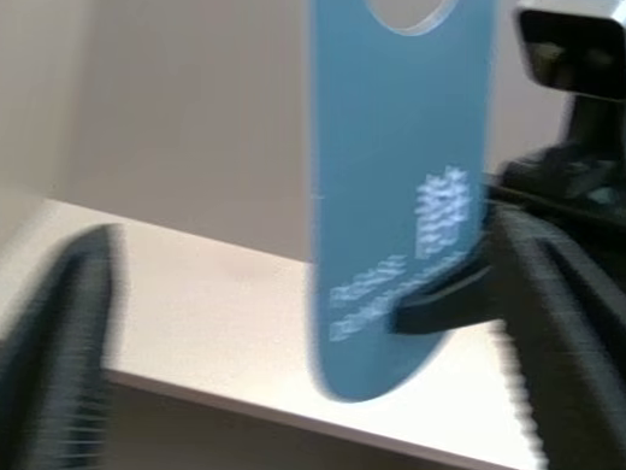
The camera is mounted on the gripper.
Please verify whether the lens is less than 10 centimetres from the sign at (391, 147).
no
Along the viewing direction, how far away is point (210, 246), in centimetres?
I'd say 139.1 centimetres.
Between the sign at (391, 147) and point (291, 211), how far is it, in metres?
They're about 1.151 metres apart.
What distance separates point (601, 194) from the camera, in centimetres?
It's roughly 34.2 centimetres from the lens.
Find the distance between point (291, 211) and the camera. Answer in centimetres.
Maybe 139.9 centimetres.
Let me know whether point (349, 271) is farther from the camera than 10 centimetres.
yes
